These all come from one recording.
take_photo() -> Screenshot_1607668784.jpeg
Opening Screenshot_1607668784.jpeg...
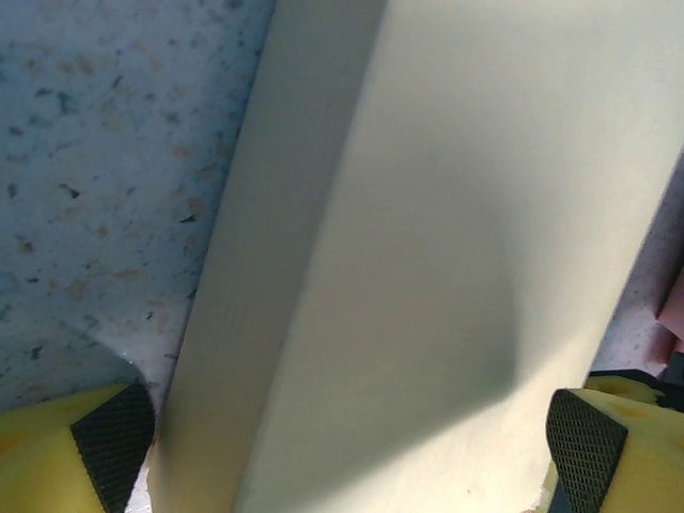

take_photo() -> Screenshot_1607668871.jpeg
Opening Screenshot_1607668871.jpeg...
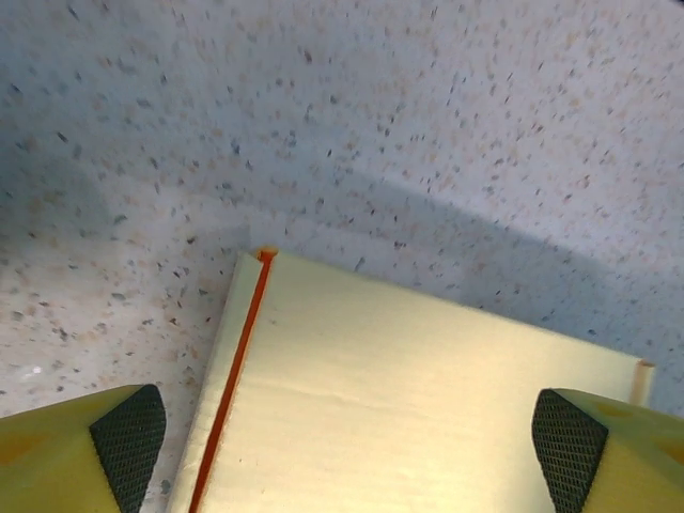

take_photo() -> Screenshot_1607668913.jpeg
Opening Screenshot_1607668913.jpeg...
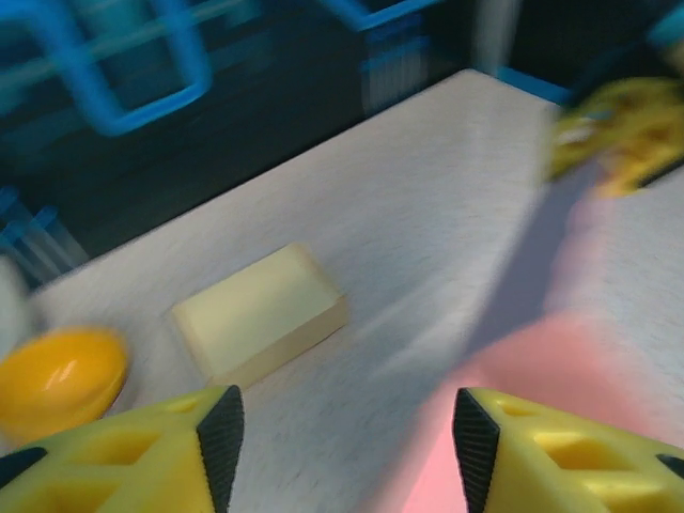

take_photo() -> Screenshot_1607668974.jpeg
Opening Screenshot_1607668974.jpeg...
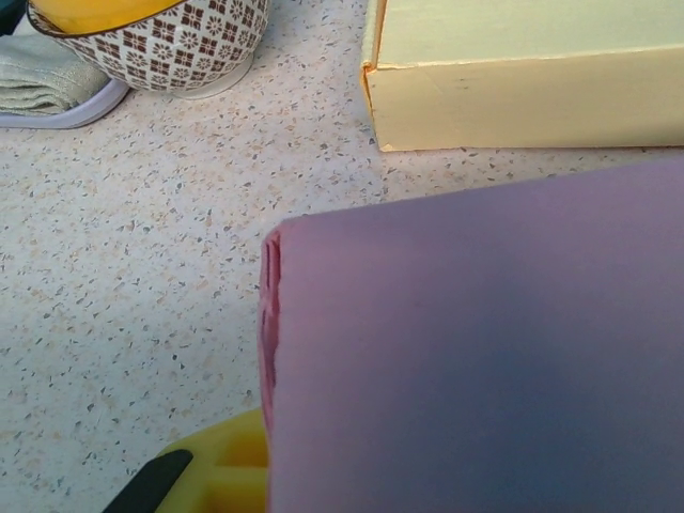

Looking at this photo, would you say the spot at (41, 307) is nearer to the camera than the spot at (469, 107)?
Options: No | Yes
No
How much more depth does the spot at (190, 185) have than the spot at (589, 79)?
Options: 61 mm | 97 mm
61 mm
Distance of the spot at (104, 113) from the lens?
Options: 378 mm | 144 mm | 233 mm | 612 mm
233 mm
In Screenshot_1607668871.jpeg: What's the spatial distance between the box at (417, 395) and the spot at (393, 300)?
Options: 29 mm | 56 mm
29 mm
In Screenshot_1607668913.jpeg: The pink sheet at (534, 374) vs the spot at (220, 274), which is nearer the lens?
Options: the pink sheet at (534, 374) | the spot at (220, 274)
the pink sheet at (534, 374)
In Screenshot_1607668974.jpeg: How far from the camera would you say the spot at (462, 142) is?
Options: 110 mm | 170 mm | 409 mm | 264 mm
170 mm
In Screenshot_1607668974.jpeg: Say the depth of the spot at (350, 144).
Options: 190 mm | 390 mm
190 mm
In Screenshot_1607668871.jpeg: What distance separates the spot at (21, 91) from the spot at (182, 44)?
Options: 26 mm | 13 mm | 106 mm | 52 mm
52 mm
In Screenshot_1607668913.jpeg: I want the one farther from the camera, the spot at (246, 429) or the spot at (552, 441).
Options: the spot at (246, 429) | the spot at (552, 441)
the spot at (246, 429)
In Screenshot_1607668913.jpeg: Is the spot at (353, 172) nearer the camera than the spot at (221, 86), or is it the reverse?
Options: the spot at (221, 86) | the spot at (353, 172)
the spot at (221, 86)
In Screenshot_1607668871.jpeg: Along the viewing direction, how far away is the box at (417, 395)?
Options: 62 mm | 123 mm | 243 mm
123 mm
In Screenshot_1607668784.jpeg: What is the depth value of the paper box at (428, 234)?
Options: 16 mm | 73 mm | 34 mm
73 mm
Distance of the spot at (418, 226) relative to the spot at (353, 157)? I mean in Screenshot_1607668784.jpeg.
18 mm
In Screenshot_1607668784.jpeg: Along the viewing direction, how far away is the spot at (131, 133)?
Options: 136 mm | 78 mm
78 mm
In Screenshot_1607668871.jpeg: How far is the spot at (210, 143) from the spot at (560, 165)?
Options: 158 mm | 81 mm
158 mm
